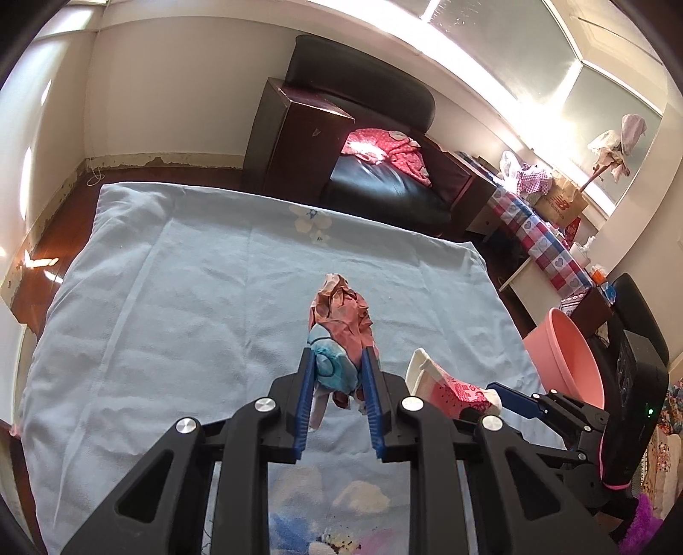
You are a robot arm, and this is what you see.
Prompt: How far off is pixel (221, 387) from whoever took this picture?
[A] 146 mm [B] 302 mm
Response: A

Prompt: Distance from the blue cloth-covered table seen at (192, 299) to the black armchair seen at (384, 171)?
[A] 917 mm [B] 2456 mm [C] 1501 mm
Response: A

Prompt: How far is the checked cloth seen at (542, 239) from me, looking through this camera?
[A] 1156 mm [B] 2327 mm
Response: A

